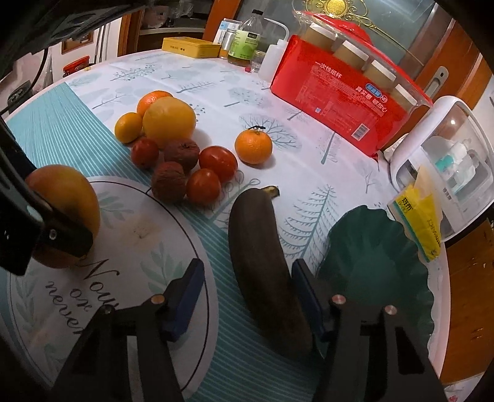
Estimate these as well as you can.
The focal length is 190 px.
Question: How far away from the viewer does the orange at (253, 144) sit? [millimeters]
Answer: approximately 176 mm

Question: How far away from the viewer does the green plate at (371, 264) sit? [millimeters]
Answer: approximately 174 mm

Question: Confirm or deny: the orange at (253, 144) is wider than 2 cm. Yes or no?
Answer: yes

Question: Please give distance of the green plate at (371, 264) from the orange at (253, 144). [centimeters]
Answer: approximately 18.3 cm

